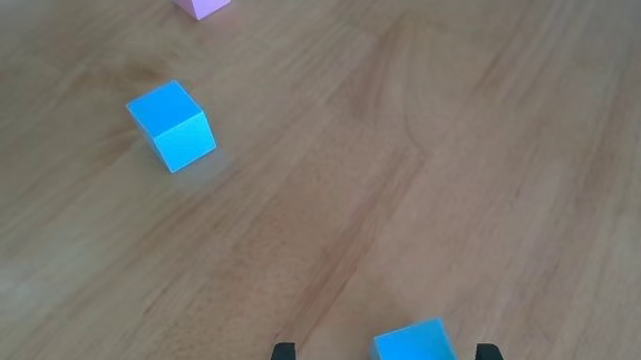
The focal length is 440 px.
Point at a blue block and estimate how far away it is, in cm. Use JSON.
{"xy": [172, 120], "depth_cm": 22.8}
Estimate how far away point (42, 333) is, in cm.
20.5
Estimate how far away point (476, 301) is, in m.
0.225
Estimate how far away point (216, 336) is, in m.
0.210
